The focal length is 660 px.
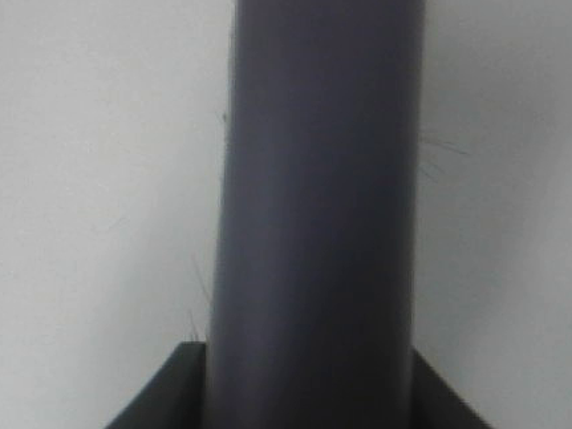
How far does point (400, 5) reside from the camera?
85 millimetres

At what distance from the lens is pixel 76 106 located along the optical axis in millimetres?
178

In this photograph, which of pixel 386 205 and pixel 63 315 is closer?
pixel 386 205

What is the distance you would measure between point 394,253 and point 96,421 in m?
0.134

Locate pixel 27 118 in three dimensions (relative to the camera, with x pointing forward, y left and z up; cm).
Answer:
(17.8, 6.9, 2.5)

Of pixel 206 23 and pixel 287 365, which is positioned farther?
pixel 206 23

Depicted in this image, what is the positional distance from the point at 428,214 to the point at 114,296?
0.298 ft

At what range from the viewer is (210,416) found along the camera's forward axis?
0.292ft

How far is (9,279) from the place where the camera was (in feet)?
0.599

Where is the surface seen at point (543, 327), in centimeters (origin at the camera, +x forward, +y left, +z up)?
(19.4, -7.5, -3.3)

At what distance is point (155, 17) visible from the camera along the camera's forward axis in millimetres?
177

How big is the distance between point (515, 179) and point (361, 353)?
12.2 cm

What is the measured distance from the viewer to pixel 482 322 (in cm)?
19.2

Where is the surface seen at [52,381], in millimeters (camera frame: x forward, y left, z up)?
(187, 65, -47)

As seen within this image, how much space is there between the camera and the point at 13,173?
7.06 inches

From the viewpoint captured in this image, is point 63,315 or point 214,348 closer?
point 214,348

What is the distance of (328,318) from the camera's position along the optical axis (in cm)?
8.2

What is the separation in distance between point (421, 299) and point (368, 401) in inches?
4.32

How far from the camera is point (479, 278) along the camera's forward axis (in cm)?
19.1

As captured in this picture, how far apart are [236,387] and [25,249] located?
118 millimetres

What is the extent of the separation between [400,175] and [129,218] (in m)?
0.113
